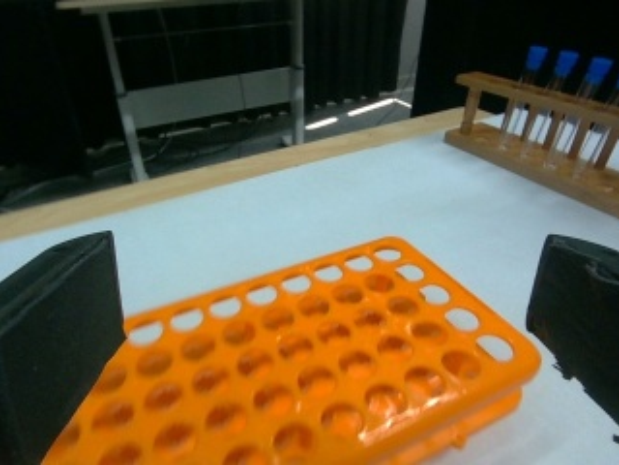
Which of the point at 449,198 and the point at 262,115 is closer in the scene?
the point at 449,198

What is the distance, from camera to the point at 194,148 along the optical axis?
2.064 metres

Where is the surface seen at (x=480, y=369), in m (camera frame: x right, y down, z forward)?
(0.082, 0.066, 0.206)

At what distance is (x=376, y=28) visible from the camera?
2482 millimetres

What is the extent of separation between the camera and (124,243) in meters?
0.370

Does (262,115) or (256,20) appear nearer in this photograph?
(256,20)

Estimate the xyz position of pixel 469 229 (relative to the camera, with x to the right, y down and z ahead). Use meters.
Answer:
(0.145, -0.003, 0.393)

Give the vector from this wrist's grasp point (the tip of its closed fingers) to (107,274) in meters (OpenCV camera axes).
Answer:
(-0.044, 0.001, -0.031)

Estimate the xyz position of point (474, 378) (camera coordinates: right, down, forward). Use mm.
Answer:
(78, 69, 202)

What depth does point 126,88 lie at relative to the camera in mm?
1807

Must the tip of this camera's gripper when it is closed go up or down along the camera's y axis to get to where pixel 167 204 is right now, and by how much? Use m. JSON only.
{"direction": "up", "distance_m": 0.037}

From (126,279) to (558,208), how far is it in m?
0.408

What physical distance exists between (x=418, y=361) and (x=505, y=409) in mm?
56

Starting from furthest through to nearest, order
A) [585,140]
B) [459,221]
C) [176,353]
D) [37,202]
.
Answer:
[37,202]
[585,140]
[459,221]
[176,353]

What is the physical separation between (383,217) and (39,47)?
1439 millimetres

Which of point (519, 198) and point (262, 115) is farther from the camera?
point (262, 115)

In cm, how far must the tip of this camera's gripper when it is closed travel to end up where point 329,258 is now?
16.2

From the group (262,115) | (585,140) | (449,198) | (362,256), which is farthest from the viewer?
(262,115)

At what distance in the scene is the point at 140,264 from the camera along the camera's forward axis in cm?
34.4

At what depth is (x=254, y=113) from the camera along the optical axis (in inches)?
92.50

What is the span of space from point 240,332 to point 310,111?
7.980 feet

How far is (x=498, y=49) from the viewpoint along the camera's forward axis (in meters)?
1.214

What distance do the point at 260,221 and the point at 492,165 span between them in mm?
291

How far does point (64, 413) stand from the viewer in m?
0.069

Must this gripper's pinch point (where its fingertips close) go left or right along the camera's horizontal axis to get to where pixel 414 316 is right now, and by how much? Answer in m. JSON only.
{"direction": "right", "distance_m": 0.055}

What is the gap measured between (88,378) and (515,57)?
4.405 ft

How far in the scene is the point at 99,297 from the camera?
8.0cm
